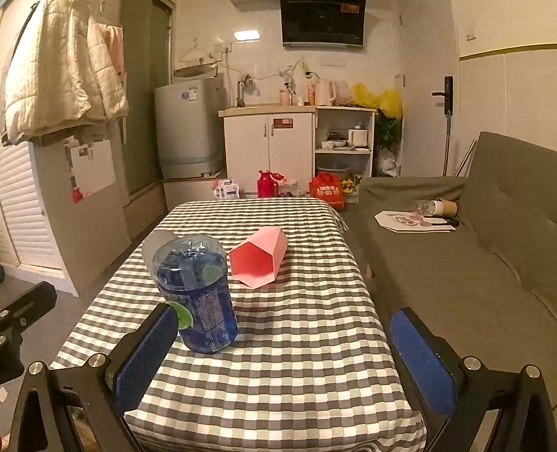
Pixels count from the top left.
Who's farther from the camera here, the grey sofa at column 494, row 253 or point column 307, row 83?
Point column 307, row 83.
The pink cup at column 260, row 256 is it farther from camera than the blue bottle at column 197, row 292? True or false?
True.
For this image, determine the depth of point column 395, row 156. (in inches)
81.5 in.
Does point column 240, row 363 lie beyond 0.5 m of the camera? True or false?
False.
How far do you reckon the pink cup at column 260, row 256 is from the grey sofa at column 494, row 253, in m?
0.913 m.
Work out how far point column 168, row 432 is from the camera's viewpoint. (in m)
0.148 m.
